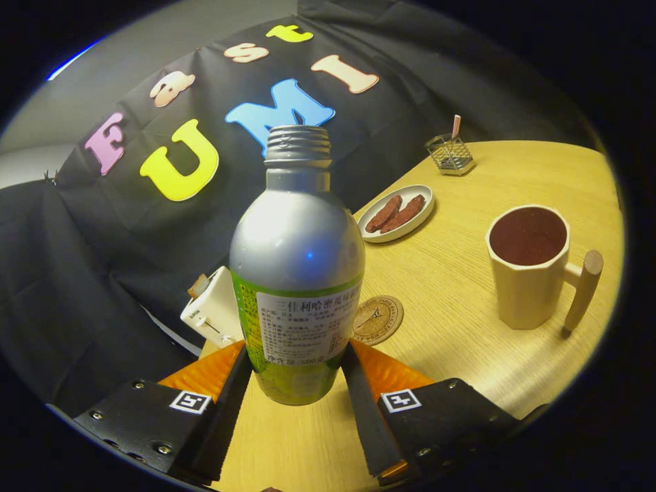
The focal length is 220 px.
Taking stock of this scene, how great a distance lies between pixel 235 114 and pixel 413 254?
76.4 cm

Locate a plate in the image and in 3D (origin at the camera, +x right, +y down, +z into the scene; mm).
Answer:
(400,213), at (160, -82, 473)

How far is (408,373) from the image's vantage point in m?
0.093

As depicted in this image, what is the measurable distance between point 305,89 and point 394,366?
93.0cm

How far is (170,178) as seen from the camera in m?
0.615

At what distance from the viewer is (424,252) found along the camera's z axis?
0.350 meters

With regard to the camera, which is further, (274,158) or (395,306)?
(395,306)

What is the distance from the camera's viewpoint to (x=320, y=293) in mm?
83

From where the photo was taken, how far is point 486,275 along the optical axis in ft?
0.763

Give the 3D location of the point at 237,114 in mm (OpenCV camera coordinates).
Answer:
(-299, -545, 618)

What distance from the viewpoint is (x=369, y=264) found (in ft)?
1.383

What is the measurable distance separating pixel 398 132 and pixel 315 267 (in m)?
0.882

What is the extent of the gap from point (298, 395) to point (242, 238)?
121mm

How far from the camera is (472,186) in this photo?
395 mm

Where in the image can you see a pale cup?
(529, 268)

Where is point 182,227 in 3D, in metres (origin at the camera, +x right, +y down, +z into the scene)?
(-0.504, -0.082, 0.660)

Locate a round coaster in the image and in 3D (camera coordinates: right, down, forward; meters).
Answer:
[377,320], at (0.070, 0.115, 0.288)

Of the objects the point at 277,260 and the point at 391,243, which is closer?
the point at 277,260

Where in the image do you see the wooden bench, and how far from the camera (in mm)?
[469,342], 182 mm

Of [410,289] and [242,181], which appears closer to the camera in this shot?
[410,289]

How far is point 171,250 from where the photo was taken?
2.182 feet

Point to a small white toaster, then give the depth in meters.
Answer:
(212, 311), 0.386 meters

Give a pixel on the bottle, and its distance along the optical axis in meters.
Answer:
[296, 273], 0.078 meters
